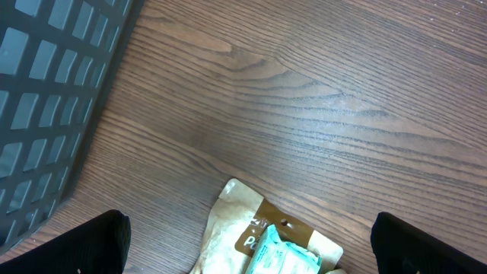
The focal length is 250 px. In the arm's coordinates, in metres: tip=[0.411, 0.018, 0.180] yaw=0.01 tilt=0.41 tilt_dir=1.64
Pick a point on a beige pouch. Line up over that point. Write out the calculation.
Beige pouch: at (244, 213)
Spot straight below the gripper: (248, 160)
Offset right in the picture ~ -0.004 m
Offset up in the picture ~ -0.056 m
Picture right, in the arm's axes = (cos(yaw), sin(yaw)) = (cos(0.01), sin(0.01)) = (1.000, 0.010)
Picture up, in the arm's axes = (-sin(yaw), cos(yaw)) = (-0.010, 1.000)
Move = offset right * picture right + offset up * picture up = -0.004 * (1.000, 0.010) + (-0.056) * (-0.010, 1.000) = (-0.003, -0.056) m
Goal = tip + move = (0.411, 0.018) + (-0.003, -0.056) = (0.408, -0.038) m
Distance to move = sqrt((-0.003)**2 + (-0.056)**2) = 0.056 m
Lined up before moving (within 0.02 m)? 0.056 >= 0.02, so no
